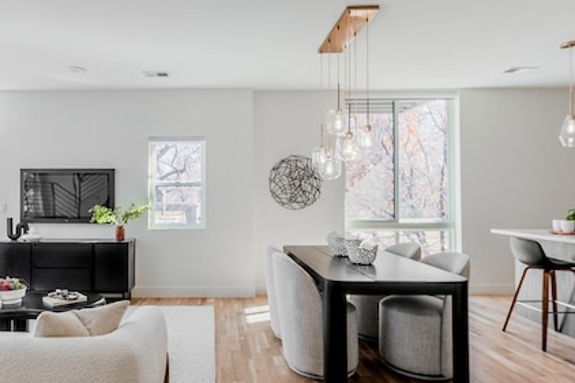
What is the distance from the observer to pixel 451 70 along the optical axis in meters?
5.11

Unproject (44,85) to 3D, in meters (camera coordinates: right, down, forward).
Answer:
(-3.09, -1.35, 4.94)

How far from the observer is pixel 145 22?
3351 mm

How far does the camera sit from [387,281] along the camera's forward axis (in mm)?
2556

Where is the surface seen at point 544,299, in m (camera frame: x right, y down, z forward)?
(2.04, 0.88, 3.60)

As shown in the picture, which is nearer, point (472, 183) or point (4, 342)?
point (4, 342)

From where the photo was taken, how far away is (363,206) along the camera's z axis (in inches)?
233

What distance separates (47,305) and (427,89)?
208 inches

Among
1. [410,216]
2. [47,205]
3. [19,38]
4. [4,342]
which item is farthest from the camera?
[410,216]

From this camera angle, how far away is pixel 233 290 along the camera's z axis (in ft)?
17.3

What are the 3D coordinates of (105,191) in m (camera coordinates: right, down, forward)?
(-2.41, 0.00, 5.17)

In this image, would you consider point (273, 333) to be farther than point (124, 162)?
No

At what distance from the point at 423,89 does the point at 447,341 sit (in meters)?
3.98

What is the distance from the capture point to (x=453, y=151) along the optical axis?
6.09 metres

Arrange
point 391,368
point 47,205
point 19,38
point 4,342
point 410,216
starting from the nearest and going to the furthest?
point 4,342 → point 391,368 → point 19,38 → point 47,205 → point 410,216

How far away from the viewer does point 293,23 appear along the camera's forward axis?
3562mm

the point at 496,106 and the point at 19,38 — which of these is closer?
the point at 19,38

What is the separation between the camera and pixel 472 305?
5079 millimetres

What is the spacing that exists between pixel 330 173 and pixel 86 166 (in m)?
3.38

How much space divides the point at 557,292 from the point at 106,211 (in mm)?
4847

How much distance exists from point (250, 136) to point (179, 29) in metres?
2.13

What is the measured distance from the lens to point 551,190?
602cm

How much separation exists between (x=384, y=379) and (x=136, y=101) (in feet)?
14.5
